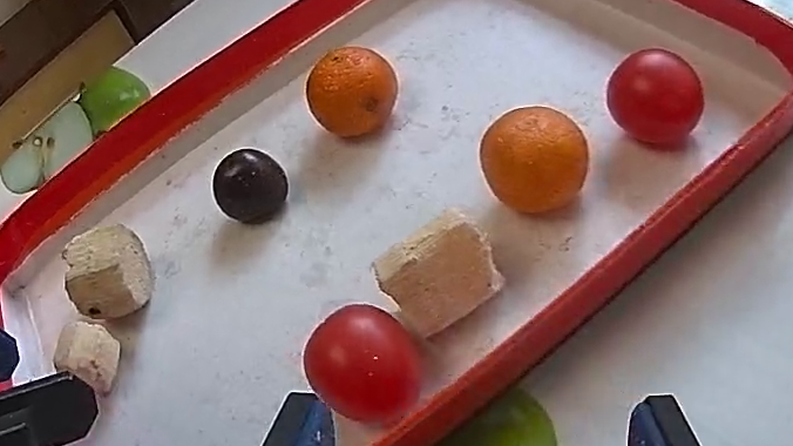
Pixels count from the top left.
<question>Sorting detections by x descending, would the orange seen at 531,155 come before or after an object sitting exactly at the image centre?</question>
<answer>before</answer>
<question>Name the side of the red tomato seen at 656,98 where the orange seen at 531,155 is, left or right.</question>
<answer>left</answer>
